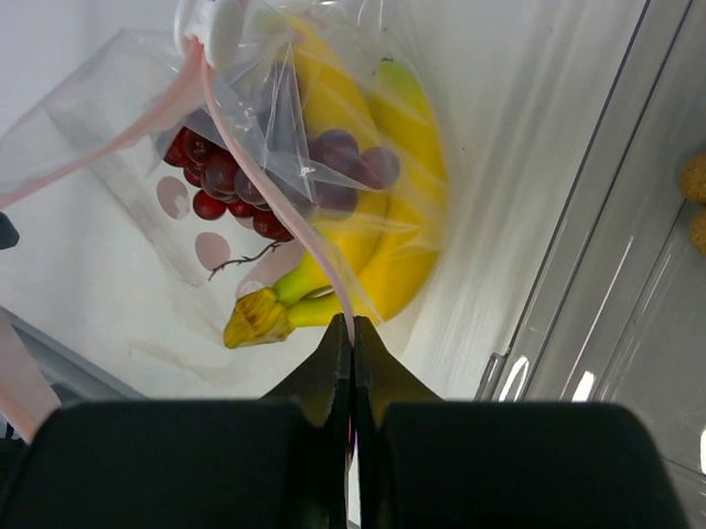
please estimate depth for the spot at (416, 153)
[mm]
243 millimeters.
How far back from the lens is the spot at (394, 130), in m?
Estimated at 0.235 meters.
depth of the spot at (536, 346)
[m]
Looks like 0.279 meters.
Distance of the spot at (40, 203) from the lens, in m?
Around 0.485 meters.
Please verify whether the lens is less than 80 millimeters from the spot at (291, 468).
yes
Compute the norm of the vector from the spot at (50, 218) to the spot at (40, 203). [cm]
That's roughly 2.3 centimeters.
